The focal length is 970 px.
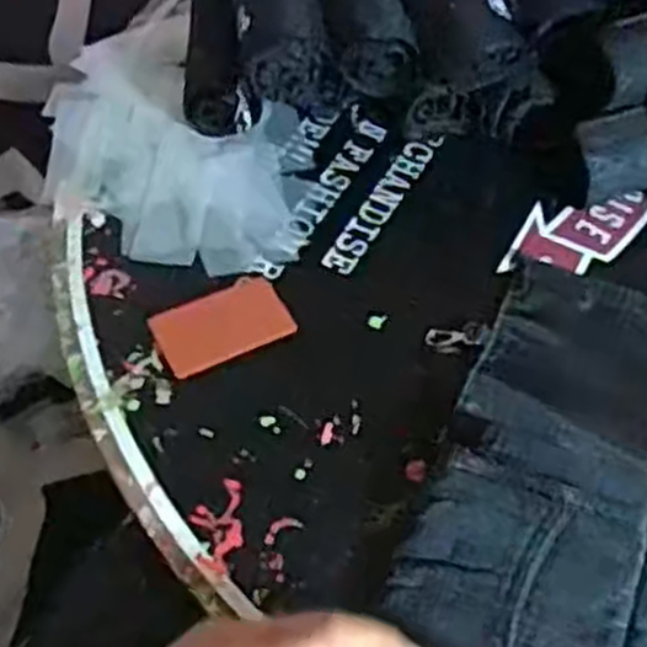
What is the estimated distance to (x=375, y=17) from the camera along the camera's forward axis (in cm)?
69.5

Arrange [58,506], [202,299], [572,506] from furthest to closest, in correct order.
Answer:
[58,506], [202,299], [572,506]

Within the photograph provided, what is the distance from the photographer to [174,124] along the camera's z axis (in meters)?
0.754

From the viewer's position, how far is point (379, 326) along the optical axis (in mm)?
641

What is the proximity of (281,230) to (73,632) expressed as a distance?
1.307 feet

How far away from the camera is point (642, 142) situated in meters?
0.691

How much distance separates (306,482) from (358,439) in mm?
42

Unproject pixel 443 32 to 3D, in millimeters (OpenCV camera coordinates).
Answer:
(84, -204, 697)

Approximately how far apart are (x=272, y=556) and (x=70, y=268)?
25.2 cm

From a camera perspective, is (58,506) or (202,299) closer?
(202,299)

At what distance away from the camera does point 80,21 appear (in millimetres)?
1154

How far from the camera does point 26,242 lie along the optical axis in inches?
34.74

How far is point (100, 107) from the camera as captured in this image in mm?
756

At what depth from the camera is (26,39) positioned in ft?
3.604

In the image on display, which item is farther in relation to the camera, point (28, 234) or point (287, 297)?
point (28, 234)

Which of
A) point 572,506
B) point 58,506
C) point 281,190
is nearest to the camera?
point 572,506

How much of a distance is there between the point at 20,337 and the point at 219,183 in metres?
0.284

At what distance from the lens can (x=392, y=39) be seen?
2.291ft

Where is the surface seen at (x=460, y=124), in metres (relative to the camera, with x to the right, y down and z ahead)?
(0.101, -0.145, 0.724)

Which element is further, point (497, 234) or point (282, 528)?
point (497, 234)

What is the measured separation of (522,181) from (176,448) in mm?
328

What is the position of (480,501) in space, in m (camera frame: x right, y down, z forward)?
(0.087, 0.099, 0.537)

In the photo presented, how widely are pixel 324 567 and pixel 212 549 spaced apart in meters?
0.064
